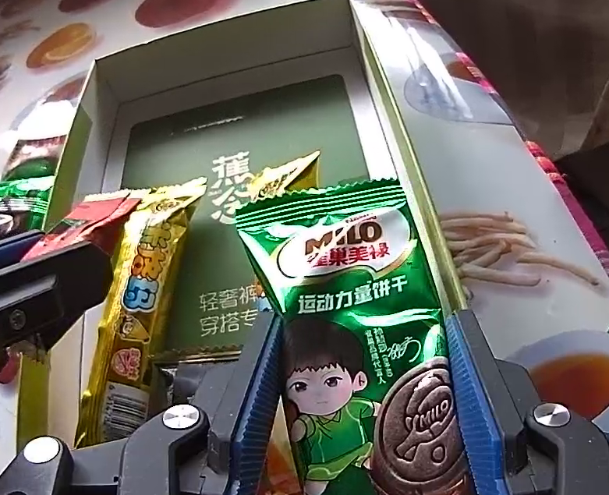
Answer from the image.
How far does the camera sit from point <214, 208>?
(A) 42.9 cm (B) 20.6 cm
(B) 20.6 cm
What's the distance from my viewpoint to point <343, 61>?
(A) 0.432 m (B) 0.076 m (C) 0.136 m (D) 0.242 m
(D) 0.242 m
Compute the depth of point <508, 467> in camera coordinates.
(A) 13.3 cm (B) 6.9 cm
(B) 6.9 cm
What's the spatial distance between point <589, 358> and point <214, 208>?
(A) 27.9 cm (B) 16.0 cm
(B) 16.0 cm
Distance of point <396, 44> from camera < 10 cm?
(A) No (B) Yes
(A) No
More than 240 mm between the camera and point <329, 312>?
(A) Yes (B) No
(B) No
